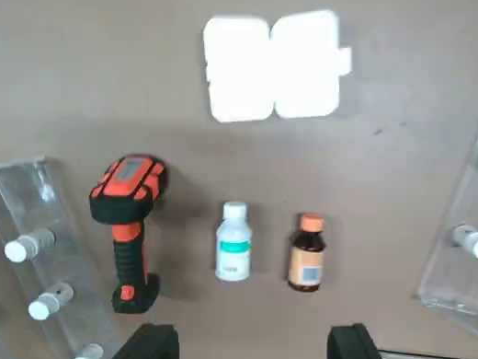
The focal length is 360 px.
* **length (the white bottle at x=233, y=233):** 10.2 cm
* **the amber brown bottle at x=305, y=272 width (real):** 4.0 cm
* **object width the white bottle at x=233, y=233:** 4.2 cm
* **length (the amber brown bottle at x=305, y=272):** 10.3 cm
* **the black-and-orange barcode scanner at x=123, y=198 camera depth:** 37.7 cm
